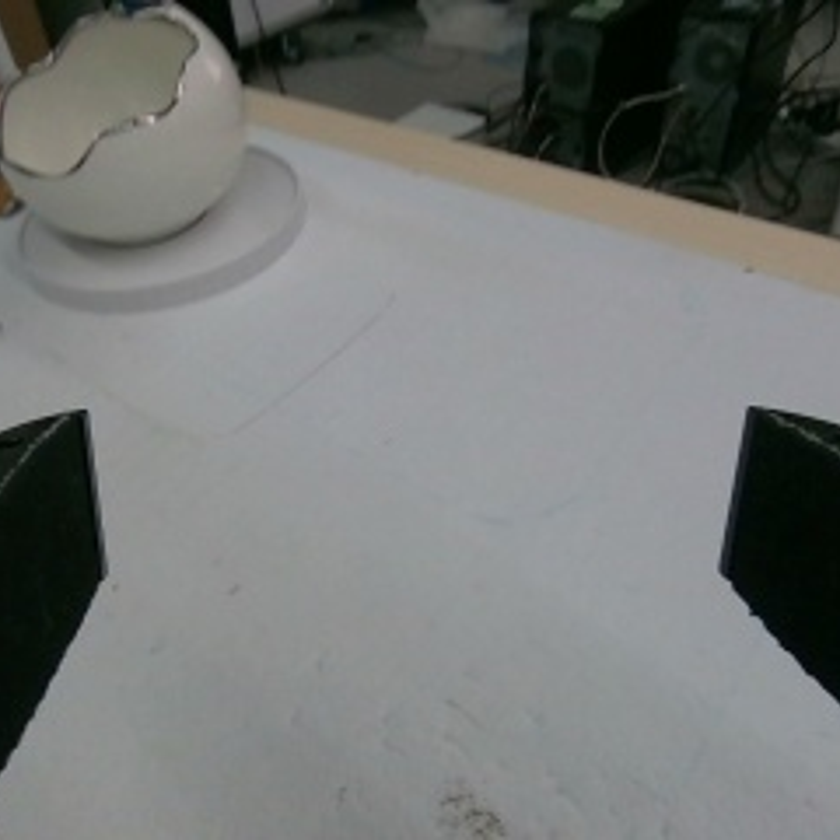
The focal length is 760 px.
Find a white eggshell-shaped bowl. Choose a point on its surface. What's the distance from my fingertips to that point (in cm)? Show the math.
Where the fingertips would meet: pixel (391, 463), depth ≈ 11.2 cm
White eggshell-shaped bowl: pixel (148, 183), depth ≈ 37.1 cm
Forward = object depth − fingertip depth = 37.1 − 11.2 = 25.9 cm
Right of the fingertips ≈ -9.8 cm
Down from the fingertips ≈ -12.1 cm
Straight-line distance = √(forward² + right² + down²) = √(25.9² + (-9.8)² + (-12.1)²) = 30.2 cm
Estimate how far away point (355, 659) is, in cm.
24.3
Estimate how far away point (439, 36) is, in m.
2.452
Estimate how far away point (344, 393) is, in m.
0.333
